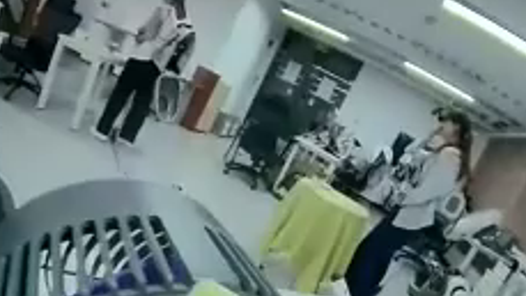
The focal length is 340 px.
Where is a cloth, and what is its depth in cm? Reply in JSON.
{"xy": [315, 228], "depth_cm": 204.7}
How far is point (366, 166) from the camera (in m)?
5.60
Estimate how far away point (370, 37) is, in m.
5.03
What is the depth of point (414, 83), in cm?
520.0
